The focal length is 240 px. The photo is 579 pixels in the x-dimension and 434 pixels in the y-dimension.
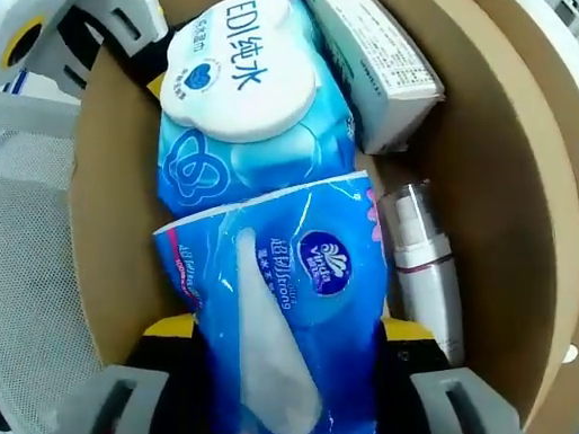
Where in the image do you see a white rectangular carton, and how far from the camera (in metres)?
(372,56), 0.073 metres

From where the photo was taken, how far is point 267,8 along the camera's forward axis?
88 millimetres

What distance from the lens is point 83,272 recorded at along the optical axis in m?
0.06

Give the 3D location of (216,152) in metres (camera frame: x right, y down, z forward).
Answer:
(-0.029, -0.026, 0.090)

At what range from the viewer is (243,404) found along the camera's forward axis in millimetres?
73

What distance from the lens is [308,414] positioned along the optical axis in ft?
0.23

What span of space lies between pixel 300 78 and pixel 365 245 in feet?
0.21

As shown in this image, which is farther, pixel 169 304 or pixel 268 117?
pixel 169 304

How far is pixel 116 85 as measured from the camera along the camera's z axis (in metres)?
0.09

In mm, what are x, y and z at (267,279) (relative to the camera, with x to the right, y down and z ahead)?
(-7, 21, 79)

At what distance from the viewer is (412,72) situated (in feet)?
0.23

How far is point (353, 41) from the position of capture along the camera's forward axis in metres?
0.08

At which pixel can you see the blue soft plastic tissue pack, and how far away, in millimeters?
[292,331], 78 millimeters

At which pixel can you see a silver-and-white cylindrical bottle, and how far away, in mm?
(426,275), 94 mm

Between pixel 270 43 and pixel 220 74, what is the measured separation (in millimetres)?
26

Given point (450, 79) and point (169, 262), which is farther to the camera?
point (169, 262)

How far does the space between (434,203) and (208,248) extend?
104 millimetres

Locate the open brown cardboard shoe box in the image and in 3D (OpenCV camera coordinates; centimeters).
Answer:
(116, 218), at (-7.5, 0.1, 8.4)

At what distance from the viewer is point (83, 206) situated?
0.07 metres

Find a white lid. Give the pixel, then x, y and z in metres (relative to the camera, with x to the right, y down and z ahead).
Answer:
(240, 83), at (-0.019, -0.053, 0.082)

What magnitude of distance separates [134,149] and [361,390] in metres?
0.16
